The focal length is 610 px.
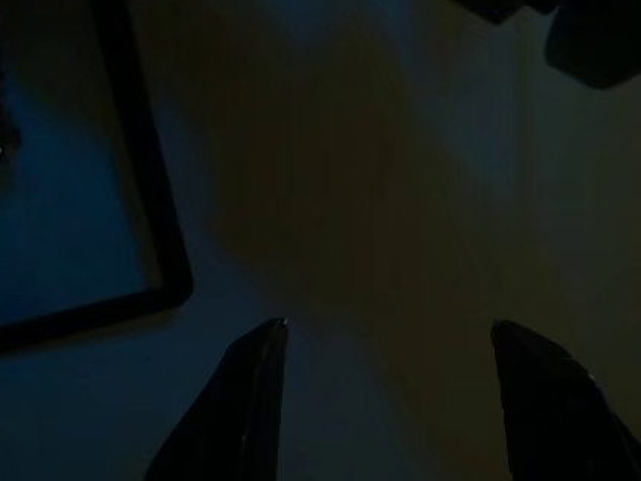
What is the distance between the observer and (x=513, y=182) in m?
0.26

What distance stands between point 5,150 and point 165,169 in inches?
1.69

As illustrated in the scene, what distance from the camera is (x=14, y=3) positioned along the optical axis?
0.15 metres

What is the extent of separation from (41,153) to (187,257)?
0.170 ft

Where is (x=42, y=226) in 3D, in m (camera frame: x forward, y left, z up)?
(0.174, 0.077, 0.004)

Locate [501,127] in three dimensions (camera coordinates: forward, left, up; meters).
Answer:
(0.248, -0.074, 0.046)

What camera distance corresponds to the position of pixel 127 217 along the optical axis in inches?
7.26

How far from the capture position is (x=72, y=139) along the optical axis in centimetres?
17.0

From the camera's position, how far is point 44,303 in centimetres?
17.9

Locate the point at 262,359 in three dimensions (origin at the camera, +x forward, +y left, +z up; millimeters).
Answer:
(96, 9, -19)

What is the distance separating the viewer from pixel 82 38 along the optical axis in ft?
0.53

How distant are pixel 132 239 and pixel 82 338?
0.03m

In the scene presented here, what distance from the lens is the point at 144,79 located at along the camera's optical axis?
0.573 feet

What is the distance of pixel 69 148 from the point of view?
0.17 metres

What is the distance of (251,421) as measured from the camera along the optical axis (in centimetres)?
8.2

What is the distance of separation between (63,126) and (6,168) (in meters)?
0.02
